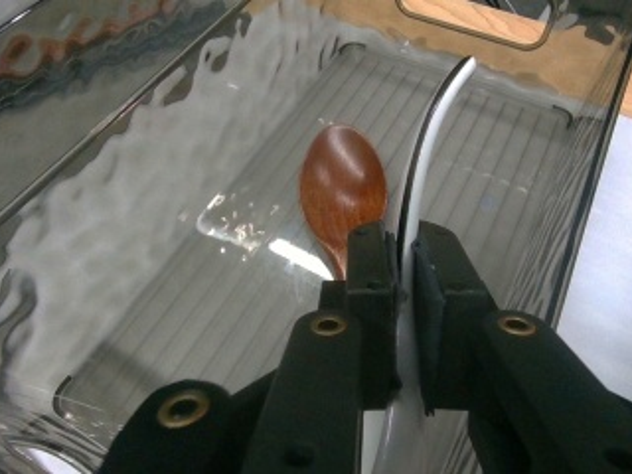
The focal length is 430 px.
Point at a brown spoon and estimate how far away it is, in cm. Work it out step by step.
Pixel: (342, 172)
Edge pixels: (307, 216), (383, 178)
Size in the image = sqrt((383 - 307)**2 + (216 - 178)**2) = 85 px
Real size ~ 4.0 cm
Depth = focal length * real size / size in the image = 430 * 4.0 / 85 = 20.2 cm
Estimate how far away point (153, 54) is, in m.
0.243
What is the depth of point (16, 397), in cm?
15.0
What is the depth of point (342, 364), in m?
0.062
